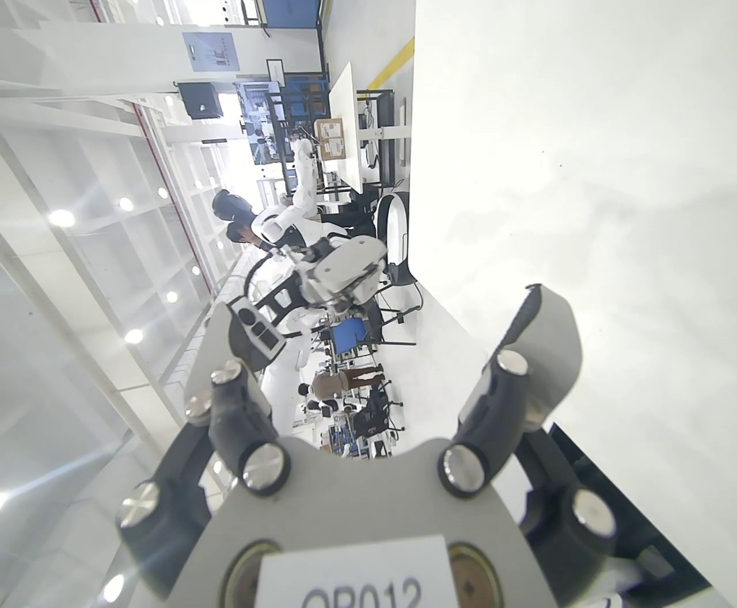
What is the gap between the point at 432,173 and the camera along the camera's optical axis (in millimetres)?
475

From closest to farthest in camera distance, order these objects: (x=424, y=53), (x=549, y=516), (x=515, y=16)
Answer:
(x=549, y=516)
(x=515, y=16)
(x=424, y=53)

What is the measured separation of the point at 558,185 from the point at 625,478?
0.283m

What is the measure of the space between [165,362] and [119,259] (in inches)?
63.49

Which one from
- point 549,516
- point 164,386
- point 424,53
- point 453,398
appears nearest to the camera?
point 549,516

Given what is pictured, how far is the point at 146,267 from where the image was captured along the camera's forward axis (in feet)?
12.618

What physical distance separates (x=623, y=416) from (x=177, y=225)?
5908mm

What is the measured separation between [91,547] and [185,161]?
542.7cm

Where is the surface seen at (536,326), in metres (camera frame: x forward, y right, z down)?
(0.087, 0.051, 0.014)

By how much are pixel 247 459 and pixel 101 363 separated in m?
4.519

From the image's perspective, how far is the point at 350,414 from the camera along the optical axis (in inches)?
156.26

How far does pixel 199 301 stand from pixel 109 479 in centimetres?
269.1

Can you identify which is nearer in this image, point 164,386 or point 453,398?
point 453,398

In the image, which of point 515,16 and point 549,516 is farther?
point 515,16

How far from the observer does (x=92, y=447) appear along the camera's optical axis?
296.7cm

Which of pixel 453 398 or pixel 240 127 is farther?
pixel 240 127

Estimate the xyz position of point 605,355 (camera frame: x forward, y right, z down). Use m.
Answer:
(0.238, 0.205, 0.065)

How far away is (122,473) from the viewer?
3187 millimetres

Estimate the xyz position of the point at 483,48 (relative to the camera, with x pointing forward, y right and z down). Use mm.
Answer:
(301, 115, -278)

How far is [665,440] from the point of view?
203mm

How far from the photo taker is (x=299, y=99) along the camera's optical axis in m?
3.694

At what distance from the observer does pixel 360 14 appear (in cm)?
252.5

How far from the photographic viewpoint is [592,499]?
6.4 centimetres
